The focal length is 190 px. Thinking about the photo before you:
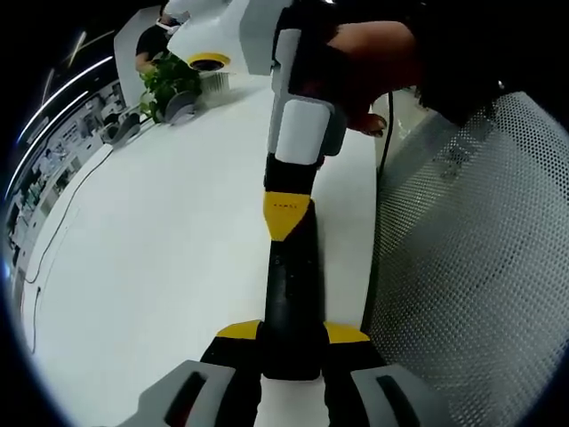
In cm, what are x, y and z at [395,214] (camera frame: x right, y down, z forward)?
(10.1, -1.4, 16.8)

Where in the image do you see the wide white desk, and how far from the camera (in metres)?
(160, 249), 0.158 metres

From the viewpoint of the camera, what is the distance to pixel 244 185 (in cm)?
20.8

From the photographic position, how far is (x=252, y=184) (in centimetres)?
20.9

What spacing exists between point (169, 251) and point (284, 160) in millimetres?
151

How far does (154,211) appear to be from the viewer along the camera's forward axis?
0.622 ft

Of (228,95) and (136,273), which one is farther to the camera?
(228,95)

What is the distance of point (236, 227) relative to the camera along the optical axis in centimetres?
17.3

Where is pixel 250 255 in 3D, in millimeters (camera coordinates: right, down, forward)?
(-37, 23, 155)

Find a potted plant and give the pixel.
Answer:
[164,80]

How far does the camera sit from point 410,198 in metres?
0.16

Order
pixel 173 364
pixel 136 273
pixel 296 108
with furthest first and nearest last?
pixel 136 273, pixel 173 364, pixel 296 108

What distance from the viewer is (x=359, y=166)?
0.23 meters

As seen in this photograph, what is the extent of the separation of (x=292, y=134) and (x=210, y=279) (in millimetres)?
127

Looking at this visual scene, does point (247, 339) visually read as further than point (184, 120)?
No

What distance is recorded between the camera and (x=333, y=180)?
21.2 cm

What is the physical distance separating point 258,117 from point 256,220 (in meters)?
0.28

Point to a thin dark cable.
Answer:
(59, 226)

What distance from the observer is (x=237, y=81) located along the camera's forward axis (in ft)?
2.39

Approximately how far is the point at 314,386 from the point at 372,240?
0.13m
